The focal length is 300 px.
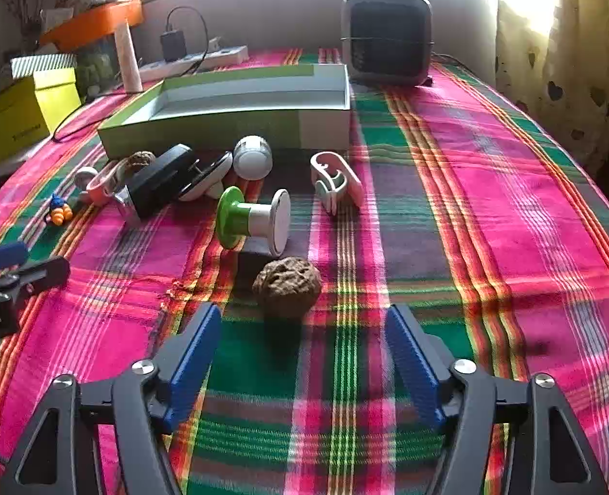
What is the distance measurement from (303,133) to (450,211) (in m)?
0.12

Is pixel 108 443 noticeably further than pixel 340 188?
No

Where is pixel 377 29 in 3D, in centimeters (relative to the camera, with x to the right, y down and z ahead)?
(9.1, -26.6, 28.6)

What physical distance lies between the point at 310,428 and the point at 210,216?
135mm

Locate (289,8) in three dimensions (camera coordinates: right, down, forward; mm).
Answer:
(-32, -551, 526)

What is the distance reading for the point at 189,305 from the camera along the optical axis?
0.14 meters

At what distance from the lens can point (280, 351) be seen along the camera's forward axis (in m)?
0.12

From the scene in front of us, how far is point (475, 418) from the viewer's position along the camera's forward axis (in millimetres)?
52

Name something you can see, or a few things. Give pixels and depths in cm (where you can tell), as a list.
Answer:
- heart-patterned curtain (592,53)
- plaid tablecloth (471,178): 19.5 cm
- small heater (388,38): 29.0 cm
- checked desk (496,222): 16.4 cm

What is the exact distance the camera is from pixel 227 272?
150mm

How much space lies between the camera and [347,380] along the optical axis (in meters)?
0.11

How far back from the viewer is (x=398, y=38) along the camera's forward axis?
0.941ft

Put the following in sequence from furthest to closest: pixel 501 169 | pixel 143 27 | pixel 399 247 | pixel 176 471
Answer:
pixel 143 27, pixel 501 169, pixel 399 247, pixel 176 471

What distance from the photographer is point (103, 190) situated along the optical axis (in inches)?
7.57

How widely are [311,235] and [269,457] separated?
11.4 centimetres

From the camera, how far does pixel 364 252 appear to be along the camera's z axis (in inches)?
6.10

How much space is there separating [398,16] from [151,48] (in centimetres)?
66.9

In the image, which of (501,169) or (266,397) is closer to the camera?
(266,397)
